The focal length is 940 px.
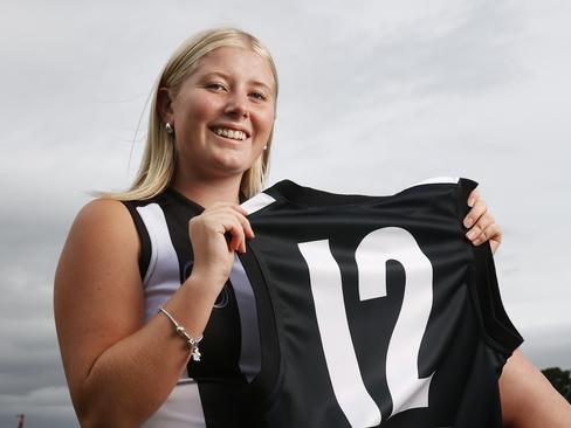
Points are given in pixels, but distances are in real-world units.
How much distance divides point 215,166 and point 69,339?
76cm

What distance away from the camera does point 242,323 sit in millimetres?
2796

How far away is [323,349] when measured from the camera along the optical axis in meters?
2.91

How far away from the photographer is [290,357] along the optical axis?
2.81m

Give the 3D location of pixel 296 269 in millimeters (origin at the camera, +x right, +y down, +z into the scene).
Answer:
(35, 176, 2985)

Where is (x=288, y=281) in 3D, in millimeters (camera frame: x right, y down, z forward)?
(9, 211, 2955)

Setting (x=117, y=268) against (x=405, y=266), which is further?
(x=405, y=266)

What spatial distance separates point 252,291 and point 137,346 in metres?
0.46

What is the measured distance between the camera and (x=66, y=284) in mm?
2740

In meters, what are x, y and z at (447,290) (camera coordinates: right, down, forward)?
(0.56, 0.26, 3.23)

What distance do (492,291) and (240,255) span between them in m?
0.96

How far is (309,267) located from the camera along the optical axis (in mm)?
3019

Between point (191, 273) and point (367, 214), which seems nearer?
point (191, 273)

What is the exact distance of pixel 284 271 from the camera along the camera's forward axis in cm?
296

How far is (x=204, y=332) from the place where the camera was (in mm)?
2683

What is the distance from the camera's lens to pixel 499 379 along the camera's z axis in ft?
10.5

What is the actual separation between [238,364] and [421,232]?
36.4 inches

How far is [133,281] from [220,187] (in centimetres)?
56

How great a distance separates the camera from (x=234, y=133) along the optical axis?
121 inches

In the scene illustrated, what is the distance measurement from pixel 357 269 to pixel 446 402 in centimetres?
52

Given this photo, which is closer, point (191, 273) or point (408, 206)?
point (191, 273)
